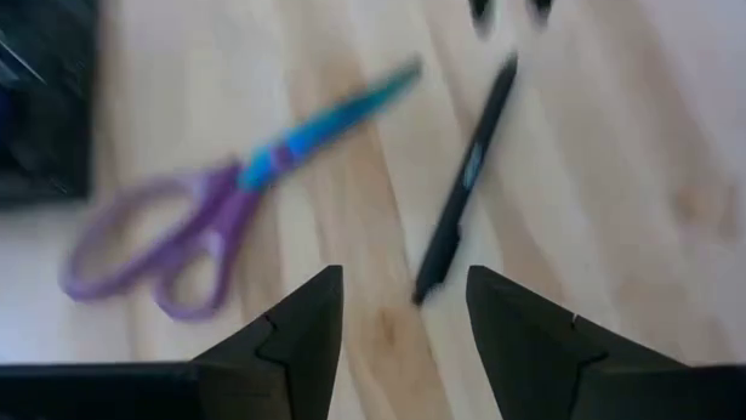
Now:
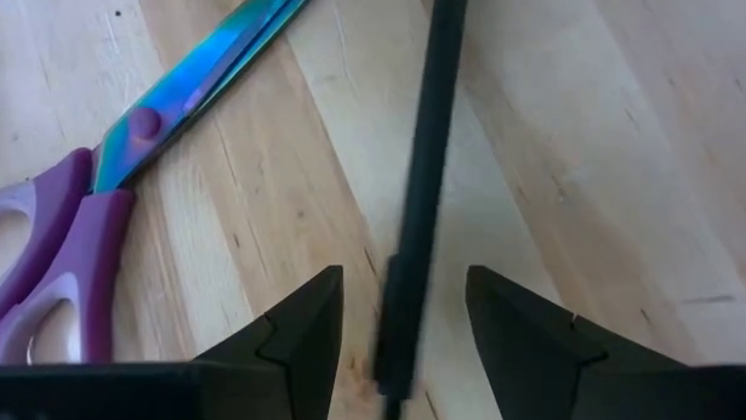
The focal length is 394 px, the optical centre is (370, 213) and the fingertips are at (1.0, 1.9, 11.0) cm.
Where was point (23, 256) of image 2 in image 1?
[187, 218]
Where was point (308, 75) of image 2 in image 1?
[385, 145]
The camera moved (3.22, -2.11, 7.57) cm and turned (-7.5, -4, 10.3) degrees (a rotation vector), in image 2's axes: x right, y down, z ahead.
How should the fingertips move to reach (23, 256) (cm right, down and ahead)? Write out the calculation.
In image 1: (187, 218)
Lens distortion: small
Without the rotation = (187, 218) rotated by (7.5, 4, -10.3) degrees = (218, 197)
Shift in x = 218 - 23 = 195 px
Pixels from centre = 218 - 370 = -152 px
Depth = (focal length * move right - pixels from centre * move ahead) / shift = (394 * 3.22 - (-152) * 7.57) / 195 = (1268.68 - (-1150.64)) / 195 = 2419.32 / 195 = 12.4 cm
Right of the camera: about -11.1 cm
Down from the camera: about 1.4 cm
From the fingertips = (right, down, depth) - fingertips = (-11.1, 1.4, 12.4) - (1.0, 1.9, 11.0) = (-12.1, -0.5, 1.4) cm
Would closing now pinch that exact spot? no
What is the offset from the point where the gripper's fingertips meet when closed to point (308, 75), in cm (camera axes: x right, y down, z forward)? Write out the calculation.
In image 1: (385, 145)
Lens distortion: small
Without the rotation = (385, 145) rotated by (7.5, 4, -10.3) degrees = (396, 86)
Shift in x = 396 - 308 = 88 px
Pixels from centre = 396 - 370 = 26 px
Depth = (focal length * move right - pixels from centre * move ahead) / shift = (394 * 3.22 - 26 * 7.57) / 88 = (1268.68 - 196.82) / 88 = 1071.86 / 88 = 12.2 cm
Right of the camera = (x - centre x) * depth / focal length = (308 - 370) * 12.2 / 394 = -1.9 cm
Down from the camera = (y - centre y) * depth / focal length = (75 - 213) * 12.2 / 394 = -4.3 cm
From the fingertips = (right, down, depth) - fingertips = (-1.9, -4.3, 12.2) - (1.0, 1.9, 11.0) = (-2.9, -6.2, 1.2) cm
Would closing now pinch that exact spot? no
